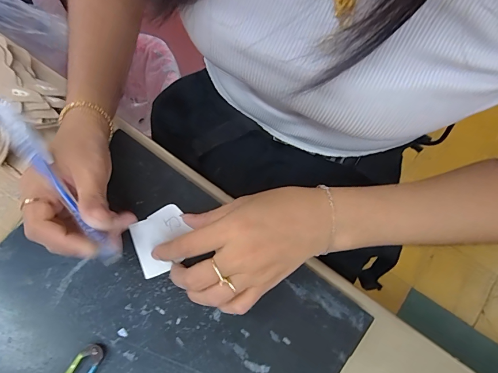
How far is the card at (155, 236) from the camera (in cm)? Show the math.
Edges: (138, 259), (192, 228)
True size ≈ 5.7 cm
Size in the image = sqrt((192 - 138)^2 + (259 - 228)^2) = 62 px
Focal length ≈ 330 px
Distance = focal length * true size / size in the image = 330 * 5.7 / 62 = 30.3 cm
